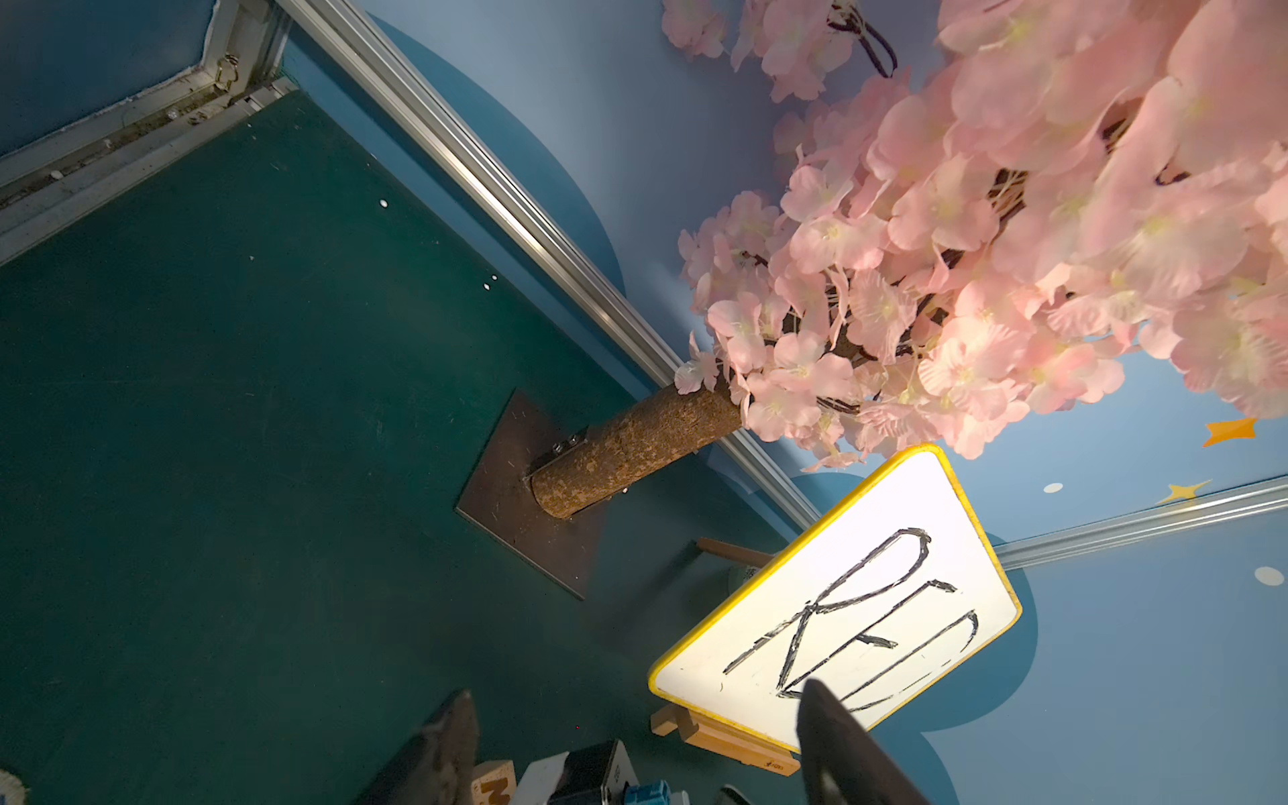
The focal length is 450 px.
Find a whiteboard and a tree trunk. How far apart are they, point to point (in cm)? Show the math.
Whiteboard: pixel (887, 594), depth ≈ 38.5 cm
Tree trunk: pixel (673, 423), depth ≈ 32.1 cm
Difference in the image plane ≈ 23.2 cm
Depth difference = 38.5 - 32.1 = 6.4 cm
Straight-line distance = √(difference in the image plane² + depth difference²) = √(23.2² + 6.4²) = 24.1 cm
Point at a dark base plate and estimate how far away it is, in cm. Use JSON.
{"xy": [557, 543], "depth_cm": 40.2}
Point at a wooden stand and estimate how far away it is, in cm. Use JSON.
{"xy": [704, 733], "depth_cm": 38.1}
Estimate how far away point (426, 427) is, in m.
0.349
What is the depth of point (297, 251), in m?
0.322
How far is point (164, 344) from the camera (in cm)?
24.7
